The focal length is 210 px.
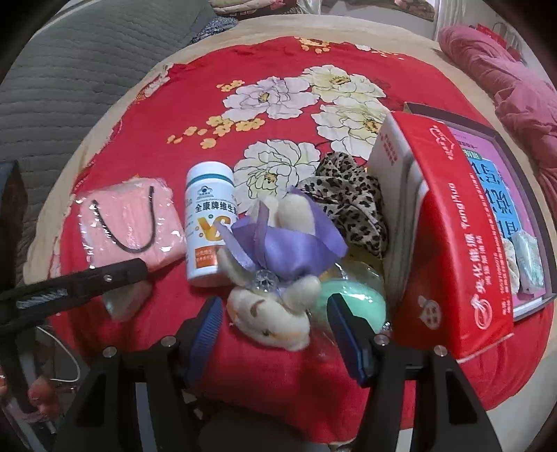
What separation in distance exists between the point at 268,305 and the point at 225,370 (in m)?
0.082

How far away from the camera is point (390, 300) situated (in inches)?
5.41

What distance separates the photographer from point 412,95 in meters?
0.271

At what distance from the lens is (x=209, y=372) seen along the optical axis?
0.487 ft

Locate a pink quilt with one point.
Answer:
(515, 79)

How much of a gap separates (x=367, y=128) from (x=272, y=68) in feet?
0.910

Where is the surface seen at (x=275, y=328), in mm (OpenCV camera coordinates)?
(0, 50, 117)

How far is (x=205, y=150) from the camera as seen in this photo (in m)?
0.252

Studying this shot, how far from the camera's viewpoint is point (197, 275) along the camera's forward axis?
147 millimetres

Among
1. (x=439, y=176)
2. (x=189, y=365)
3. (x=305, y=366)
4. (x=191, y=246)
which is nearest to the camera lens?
(x=189, y=365)

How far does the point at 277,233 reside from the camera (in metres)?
0.106

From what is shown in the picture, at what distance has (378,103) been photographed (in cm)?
26.4

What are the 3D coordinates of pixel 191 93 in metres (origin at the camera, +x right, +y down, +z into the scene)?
(-0.179, -0.317, 0.344)

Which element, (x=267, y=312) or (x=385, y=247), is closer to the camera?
(x=267, y=312)

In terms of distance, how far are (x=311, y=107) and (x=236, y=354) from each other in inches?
12.60

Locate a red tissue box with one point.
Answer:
[463,243]

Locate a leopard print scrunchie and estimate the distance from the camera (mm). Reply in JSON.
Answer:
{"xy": [352, 208], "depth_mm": 134}

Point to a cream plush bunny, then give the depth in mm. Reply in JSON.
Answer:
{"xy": [275, 278], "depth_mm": 115}

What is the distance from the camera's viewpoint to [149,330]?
0.168 metres

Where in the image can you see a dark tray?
[543, 250]

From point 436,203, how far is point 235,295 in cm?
13.5

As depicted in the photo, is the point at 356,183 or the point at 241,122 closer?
the point at 356,183
